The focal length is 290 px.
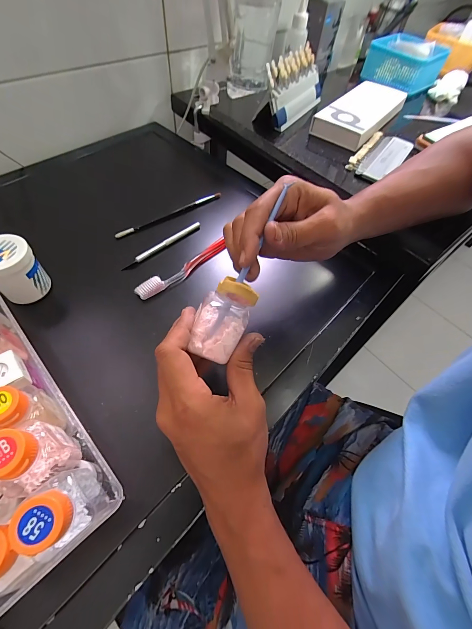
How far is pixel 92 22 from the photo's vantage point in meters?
0.64

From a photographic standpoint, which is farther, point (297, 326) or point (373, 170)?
point (297, 326)

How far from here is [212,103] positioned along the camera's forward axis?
545mm

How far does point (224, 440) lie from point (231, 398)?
0.04m

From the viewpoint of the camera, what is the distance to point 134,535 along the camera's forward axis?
242 millimetres

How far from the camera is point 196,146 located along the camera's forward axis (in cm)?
59.2

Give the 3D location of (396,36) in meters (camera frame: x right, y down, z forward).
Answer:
(0.331, -0.573, 0.595)

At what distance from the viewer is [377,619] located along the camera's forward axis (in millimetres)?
242

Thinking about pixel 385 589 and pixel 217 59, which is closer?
pixel 385 589

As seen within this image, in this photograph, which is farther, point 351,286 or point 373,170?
point 351,286

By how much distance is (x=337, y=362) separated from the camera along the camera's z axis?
55.5 cm

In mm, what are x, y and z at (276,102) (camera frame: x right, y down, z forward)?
(67, -350, 475)

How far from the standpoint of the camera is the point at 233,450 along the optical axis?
0.705 ft

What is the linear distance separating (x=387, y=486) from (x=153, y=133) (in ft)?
2.30

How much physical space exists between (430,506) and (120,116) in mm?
772

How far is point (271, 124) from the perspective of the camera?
1.591 feet

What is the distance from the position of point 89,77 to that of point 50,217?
0.26m

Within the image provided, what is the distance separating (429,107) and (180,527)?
33.69 inches

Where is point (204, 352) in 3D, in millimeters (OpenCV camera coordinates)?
(-27, 33, 246)

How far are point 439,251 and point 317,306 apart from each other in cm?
20.7

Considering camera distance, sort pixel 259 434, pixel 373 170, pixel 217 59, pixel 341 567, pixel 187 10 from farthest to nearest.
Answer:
pixel 187 10, pixel 217 59, pixel 373 170, pixel 341 567, pixel 259 434

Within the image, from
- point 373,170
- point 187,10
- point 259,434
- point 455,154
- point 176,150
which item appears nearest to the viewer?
point 259,434

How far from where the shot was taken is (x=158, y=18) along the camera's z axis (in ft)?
2.06
